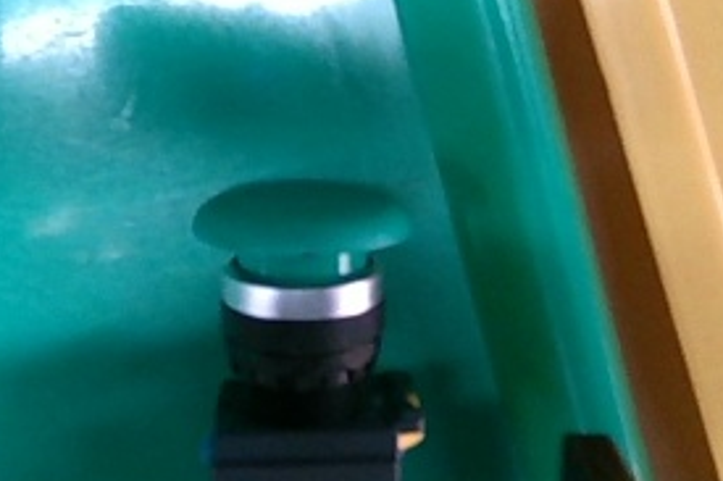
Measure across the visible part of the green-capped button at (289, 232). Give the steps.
Actual size ≈ 4.1 cm
Edges: (195, 232), (408, 232)
Apparent size = 408 - 195 = 213 px
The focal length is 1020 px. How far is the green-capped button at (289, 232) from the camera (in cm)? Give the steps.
Distance = focal length · actual size / apparent size = 1020 · 4.1 / 213 = 19.6 cm
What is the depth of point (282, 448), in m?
0.175
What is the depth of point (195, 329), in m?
0.202
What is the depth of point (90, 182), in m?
0.199
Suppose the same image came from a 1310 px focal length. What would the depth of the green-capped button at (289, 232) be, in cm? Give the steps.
Distance = focal length · actual size / apparent size = 1310 · 4.1 / 213 = 25.2 cm
